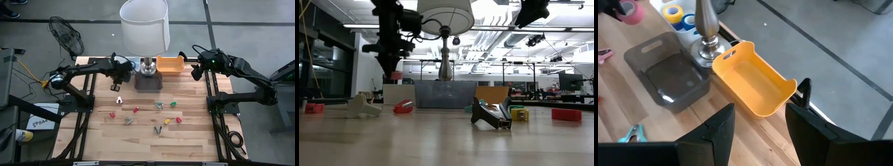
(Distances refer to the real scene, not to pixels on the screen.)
distance between the spot at pixel x=694, y=89 and the spot at pixel x=784, y=41 = 1.60 m.
the spot at pixel x=827, y=22 depth from viewpoint = 2.05 m.
measured distance the spot at pixel x=833, y=21 to the spot at pixel x=808, y=27 = 0.45 m.
d_depth(the spot at pixel x=784, y=41, the spot at pixel x=614, y=75) = 1.34 m.
the spot at pixel x=833, y=21 z-depth = 2.07 m.
the spot at pixel x=841, y=20 → the spot at pixel x=827, y=22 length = 0.22 m.
